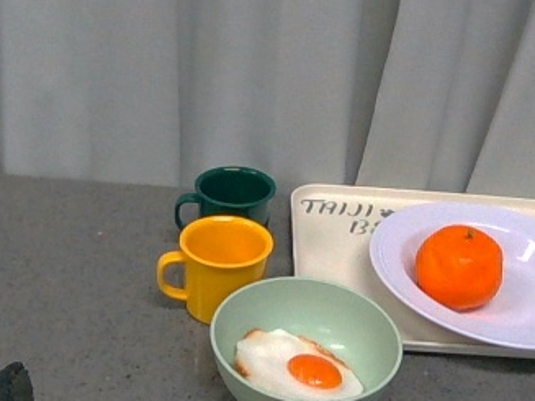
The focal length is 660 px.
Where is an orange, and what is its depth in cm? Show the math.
Pixel: (457, 259)
Edge pixels: (416, 267), (501, 267)
Size in the image = 501 - 416 = 85 px
Real size ~ 7.1 cm
Depth = focal length * real size / size in the image = 660 * 7.1 / 85 = 55.1 cm
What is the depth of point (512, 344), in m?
0.516
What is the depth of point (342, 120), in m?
0.699
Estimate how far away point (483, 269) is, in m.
0.552
